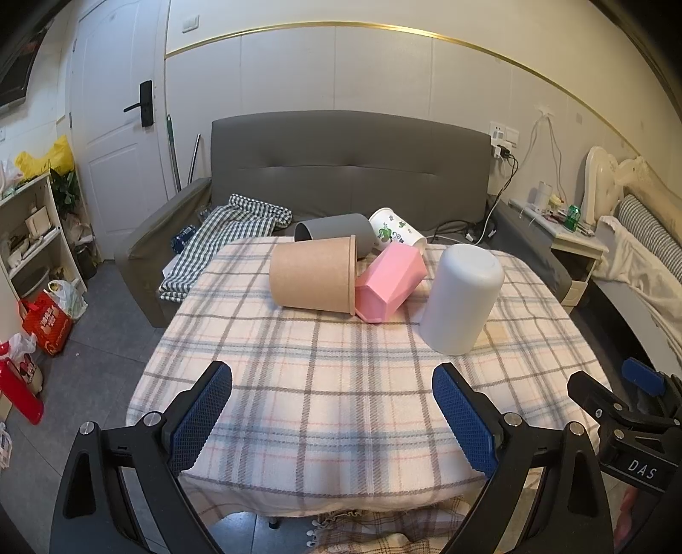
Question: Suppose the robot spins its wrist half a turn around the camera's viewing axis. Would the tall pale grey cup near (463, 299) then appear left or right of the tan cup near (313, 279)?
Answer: left

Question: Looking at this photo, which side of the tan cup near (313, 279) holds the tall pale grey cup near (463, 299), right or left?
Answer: right

